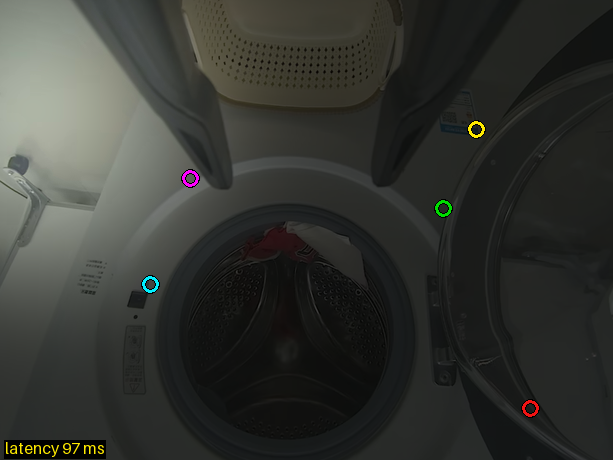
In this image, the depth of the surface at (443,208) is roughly 428 mm.
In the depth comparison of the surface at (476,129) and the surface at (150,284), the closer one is the surface at (150,284).
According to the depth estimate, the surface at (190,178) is 447 mm from the camera.
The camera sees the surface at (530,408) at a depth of 220 mm.
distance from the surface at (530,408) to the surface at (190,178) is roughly 407 mm
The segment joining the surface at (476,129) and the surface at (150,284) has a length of 471 mm.
